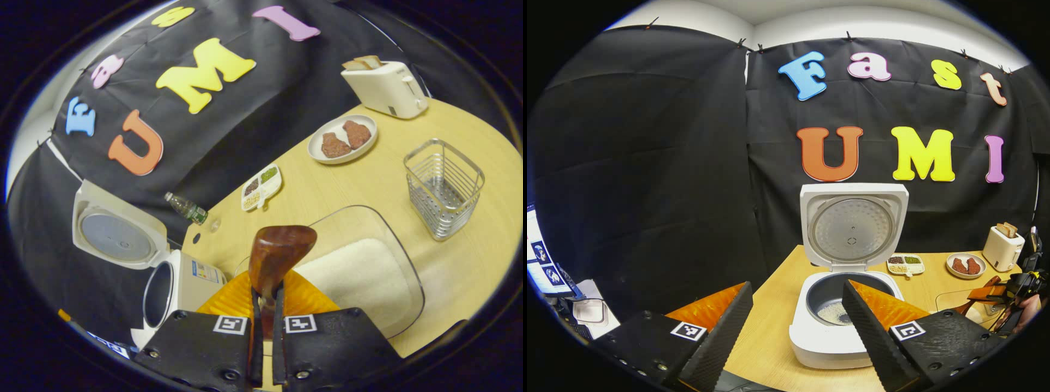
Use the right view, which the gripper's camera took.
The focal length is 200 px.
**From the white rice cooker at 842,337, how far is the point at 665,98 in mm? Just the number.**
928

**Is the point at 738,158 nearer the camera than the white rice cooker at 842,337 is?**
no

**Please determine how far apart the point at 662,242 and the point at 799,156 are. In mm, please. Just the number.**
724

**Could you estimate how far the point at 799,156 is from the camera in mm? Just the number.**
890

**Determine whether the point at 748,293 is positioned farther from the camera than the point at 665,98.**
no

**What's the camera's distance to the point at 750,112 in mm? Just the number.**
904

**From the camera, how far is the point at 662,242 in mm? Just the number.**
587

